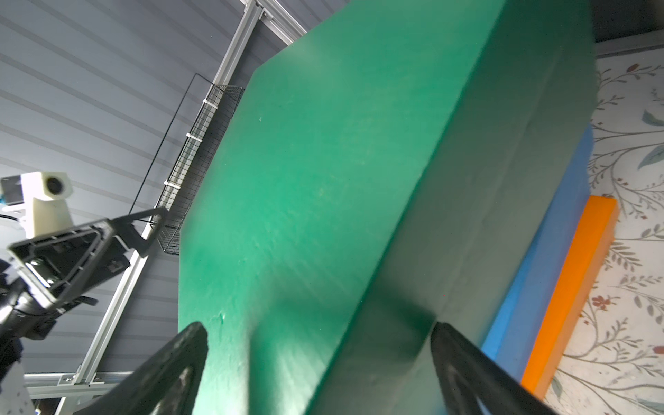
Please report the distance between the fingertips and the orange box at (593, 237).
25.7 cm

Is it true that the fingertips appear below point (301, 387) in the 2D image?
no

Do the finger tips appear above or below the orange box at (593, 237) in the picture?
below

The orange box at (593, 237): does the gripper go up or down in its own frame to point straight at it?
down

